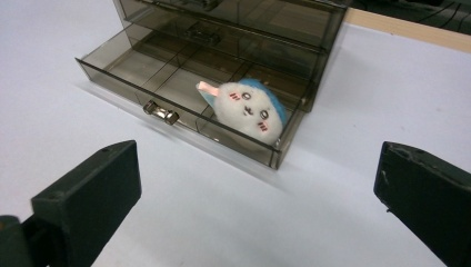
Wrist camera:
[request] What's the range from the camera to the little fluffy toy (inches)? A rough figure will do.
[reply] 8 inches
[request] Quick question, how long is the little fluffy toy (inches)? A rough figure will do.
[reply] 3 inches
